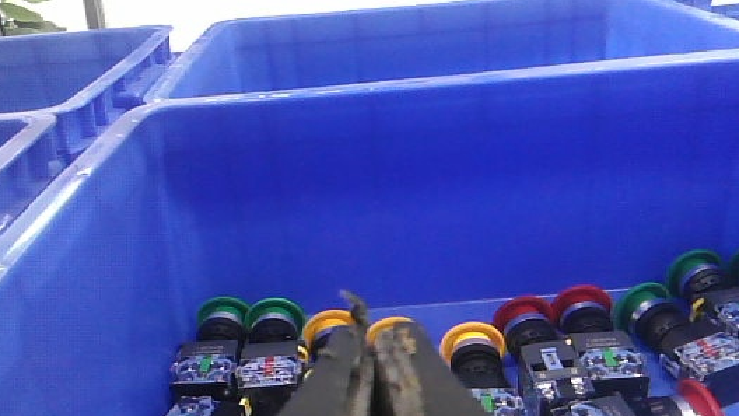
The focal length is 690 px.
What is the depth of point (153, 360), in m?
0.37
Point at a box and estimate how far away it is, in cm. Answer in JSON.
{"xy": [592, 25], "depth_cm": 72.5}
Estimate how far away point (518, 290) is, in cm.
47.4
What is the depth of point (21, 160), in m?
0.36
